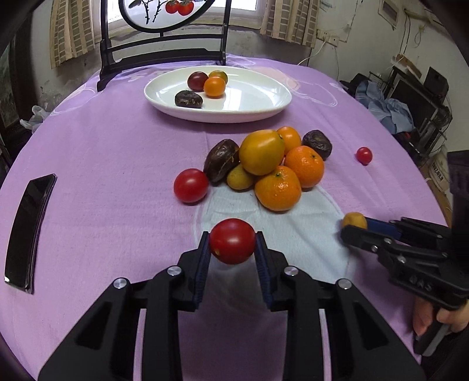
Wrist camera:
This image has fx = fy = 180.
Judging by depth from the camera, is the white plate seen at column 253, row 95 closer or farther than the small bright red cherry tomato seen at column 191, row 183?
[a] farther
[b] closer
[a]

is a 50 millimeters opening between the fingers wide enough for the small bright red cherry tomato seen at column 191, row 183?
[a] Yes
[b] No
[a]

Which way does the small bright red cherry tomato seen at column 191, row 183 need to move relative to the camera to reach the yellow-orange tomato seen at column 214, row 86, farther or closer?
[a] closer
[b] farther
[b]

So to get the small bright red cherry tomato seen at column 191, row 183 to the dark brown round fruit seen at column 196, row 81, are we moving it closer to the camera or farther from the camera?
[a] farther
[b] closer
[a]

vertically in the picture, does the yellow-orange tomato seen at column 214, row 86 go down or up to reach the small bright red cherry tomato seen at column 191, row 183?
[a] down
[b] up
[a]

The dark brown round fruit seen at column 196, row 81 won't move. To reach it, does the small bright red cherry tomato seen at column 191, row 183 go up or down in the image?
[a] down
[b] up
[b]

